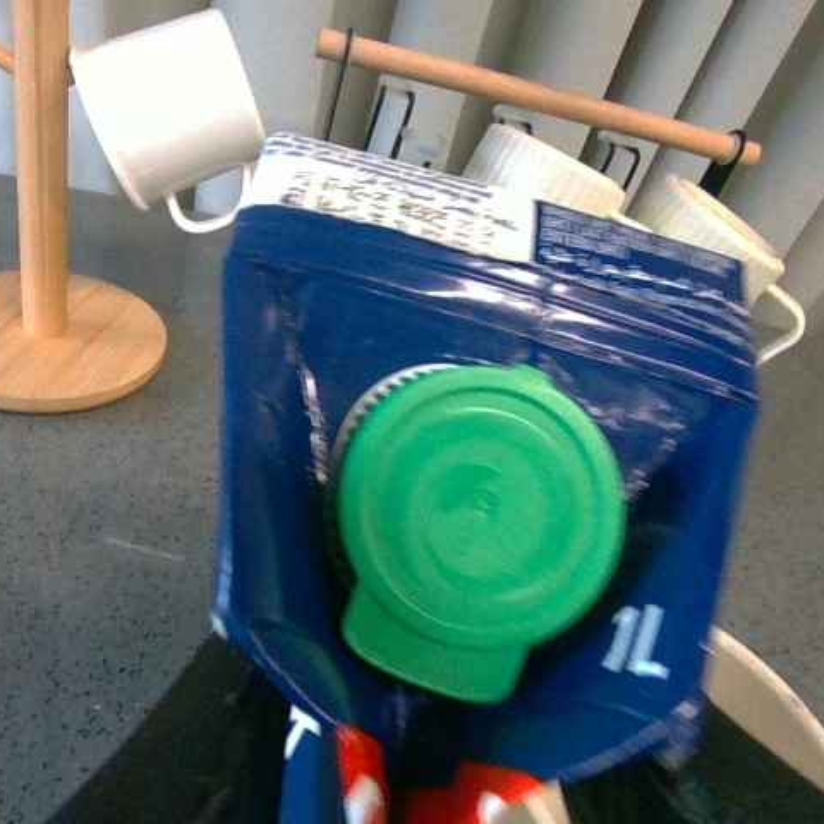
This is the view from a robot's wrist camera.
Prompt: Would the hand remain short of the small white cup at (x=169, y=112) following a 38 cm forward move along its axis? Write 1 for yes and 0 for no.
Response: 0

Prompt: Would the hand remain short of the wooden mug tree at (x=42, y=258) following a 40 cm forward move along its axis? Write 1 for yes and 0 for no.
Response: 0

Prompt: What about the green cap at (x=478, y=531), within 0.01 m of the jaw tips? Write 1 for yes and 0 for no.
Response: 0

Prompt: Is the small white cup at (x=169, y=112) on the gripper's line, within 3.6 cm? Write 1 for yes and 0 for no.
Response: 0

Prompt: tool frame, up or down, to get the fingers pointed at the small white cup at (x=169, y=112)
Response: Up.

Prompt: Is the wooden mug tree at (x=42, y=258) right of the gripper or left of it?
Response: Left.

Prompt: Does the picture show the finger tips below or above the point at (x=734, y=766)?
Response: Above.

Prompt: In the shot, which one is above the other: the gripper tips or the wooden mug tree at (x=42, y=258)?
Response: The wooden mug tree at (x=42, y=258).

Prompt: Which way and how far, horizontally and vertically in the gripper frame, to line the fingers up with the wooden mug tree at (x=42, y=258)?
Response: Left by 15.3 cm; down by 2.8 cm.

